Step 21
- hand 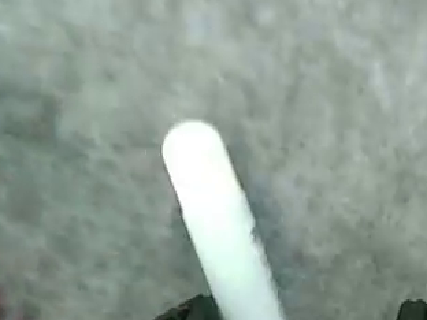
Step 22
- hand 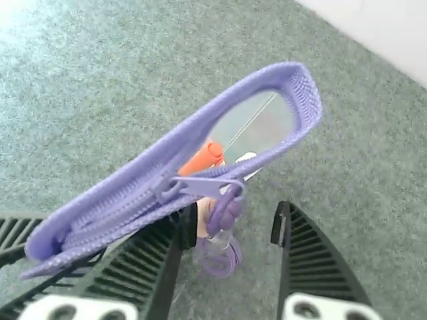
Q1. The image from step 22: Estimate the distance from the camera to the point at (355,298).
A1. 7.9 cm

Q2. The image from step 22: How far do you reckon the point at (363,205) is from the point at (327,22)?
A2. 25.4 cm

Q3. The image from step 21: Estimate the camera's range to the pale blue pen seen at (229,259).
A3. 11.2 cm

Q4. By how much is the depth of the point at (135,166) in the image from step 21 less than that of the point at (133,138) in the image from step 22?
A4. 21.4 cm

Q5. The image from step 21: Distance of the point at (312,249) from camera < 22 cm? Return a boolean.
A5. true

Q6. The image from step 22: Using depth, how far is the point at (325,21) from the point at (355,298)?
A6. 42.0 cm

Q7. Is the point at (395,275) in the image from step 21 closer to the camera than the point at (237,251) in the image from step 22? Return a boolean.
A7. true

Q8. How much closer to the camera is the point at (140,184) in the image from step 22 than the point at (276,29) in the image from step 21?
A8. 2.0 cm

